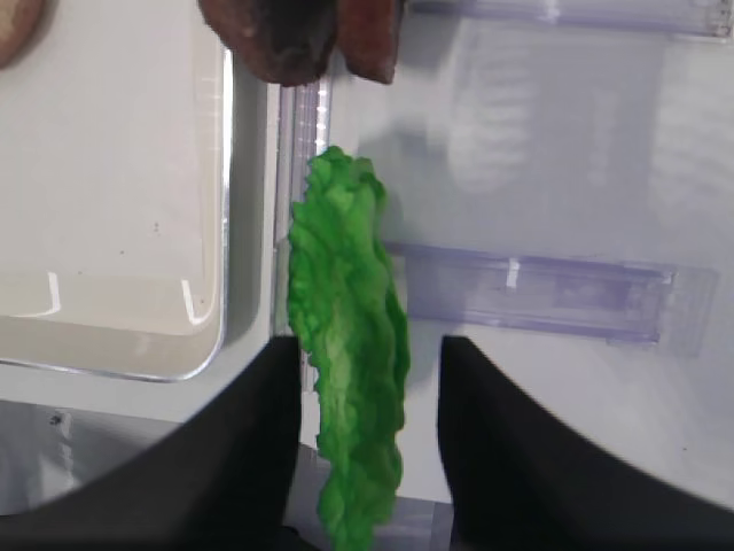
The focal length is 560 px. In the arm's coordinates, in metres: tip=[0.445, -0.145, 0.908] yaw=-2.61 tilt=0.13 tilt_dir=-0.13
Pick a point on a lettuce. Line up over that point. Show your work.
Lettuce: at (350, 380)
Where the gripper would land: (384, 290)
Error right in the image: about -0.009 m
Error up in the image: about -0.024 m
Image right, in the arm's axes = (cos(yaw), sin(yaw)) = (cos(-2.61), sin(-2.61)) = (-0.862, -0.507)
Image up, in the arm's axes = (-sin(yaw), cos(yaw)) = (0.507, -0.862)
Move = error right * image right + error up * image up = -0.009 * (-0.862, -0.507) + (-0.024) * (0.507, -0.862) = (-0.004, 0.025) m
Goal = tip + move = (0.445, -0.145) + (-0.004, 0.025) = (0.441, -0.120) m
Length of the move = sqrt((-0.004)^2 + 0.025^2) = 0.025 m
Lined up before moving (within 0.02 m)? 0.025 >= 0.02, so no
